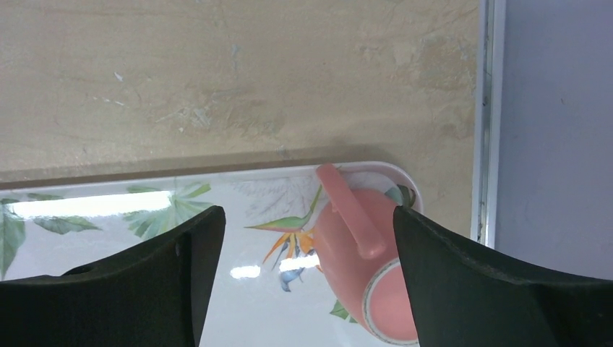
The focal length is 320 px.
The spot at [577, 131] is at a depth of 23.8 centimeters.
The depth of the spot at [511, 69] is 28.0 centimeters.
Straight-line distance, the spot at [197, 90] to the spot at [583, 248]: 32.5 centimeters.
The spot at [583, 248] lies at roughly 24.3 centimeters from the camera.
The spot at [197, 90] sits 24.1 centimeters from the camera.
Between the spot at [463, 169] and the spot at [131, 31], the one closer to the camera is the spot at [131, 31].
